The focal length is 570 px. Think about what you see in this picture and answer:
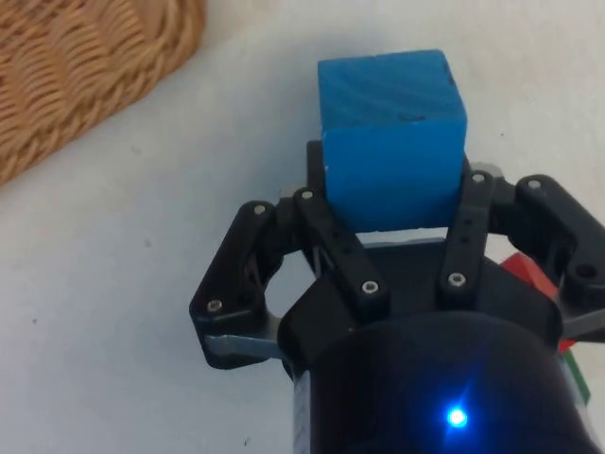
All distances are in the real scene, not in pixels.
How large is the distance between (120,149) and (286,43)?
0.110 meters

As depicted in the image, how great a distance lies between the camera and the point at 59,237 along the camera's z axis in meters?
0.357

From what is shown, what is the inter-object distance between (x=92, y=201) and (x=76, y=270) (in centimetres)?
6.0

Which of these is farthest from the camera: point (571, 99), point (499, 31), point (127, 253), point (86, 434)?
point (86, 434)

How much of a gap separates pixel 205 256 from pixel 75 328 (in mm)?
119

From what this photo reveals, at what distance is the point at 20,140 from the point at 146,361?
243 mm

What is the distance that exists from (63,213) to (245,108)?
0.131 m

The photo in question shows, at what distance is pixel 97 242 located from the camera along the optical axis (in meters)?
0.361

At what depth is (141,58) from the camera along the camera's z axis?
220mm

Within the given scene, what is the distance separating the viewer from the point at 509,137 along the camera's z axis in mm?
324

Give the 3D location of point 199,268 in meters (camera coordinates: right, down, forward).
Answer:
(-0.069, 0.020, 0.379)

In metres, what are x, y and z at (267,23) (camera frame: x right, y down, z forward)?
(-0.017, -0.102, 0.275)

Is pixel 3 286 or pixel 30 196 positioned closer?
pixel 30 196

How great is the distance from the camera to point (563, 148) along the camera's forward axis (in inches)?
12.99

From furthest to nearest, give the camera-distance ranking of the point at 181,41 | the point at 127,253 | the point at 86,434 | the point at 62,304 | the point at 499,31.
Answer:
the point at 86,434 → the point at 62,304 → the point at 127,253 → the point at 499,31 → the point at 181,41

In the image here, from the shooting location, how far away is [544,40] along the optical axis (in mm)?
287

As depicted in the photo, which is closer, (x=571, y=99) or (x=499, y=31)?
(x=499, y=31)

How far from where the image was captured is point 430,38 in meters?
0.284

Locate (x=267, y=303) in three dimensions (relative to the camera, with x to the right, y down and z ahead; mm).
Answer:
(-26, 46, 405)

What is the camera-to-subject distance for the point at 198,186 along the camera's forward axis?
0.336 metres

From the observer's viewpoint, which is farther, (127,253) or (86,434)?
(86,434)

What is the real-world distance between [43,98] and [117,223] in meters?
0.120

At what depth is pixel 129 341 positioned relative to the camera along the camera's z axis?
42.5 cm
